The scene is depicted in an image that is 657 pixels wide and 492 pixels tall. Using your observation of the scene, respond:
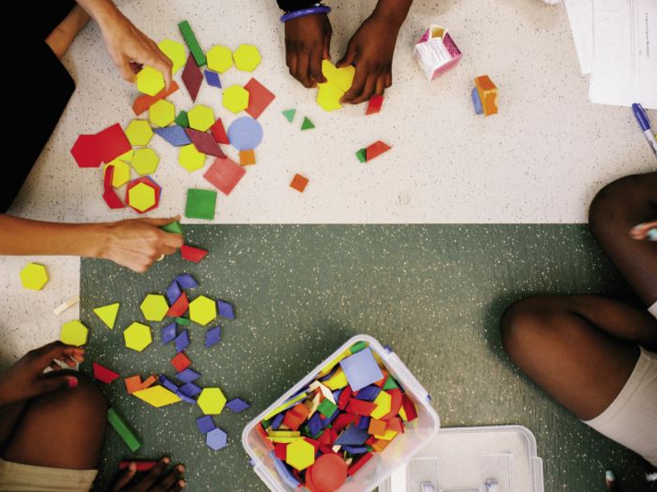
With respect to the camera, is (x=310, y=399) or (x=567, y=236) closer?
(x=310, y=399)

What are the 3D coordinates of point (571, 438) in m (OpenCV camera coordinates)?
(0.50, 0.39, 1.09)

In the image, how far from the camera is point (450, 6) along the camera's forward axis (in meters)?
1.15

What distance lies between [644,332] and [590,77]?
56 cm

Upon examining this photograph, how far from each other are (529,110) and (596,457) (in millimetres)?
738

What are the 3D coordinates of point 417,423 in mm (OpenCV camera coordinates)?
(163, 327, 973)

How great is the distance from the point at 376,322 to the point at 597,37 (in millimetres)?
794

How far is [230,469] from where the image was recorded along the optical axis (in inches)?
39.9

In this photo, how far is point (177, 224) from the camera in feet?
3.22

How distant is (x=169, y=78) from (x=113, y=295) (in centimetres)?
43

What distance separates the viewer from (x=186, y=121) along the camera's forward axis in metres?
1.06

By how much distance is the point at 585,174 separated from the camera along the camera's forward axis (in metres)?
1.15

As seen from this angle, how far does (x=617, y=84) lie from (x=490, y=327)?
61cm

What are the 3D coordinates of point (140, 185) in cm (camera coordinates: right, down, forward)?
(-37, -12, 103)

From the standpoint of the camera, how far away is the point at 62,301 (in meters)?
1.02

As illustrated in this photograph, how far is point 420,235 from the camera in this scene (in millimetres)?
1091

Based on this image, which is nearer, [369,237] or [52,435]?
[52,435]

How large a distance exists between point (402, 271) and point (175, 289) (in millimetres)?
457

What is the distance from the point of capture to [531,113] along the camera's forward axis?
45.2 inches

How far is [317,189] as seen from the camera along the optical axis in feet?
3.55
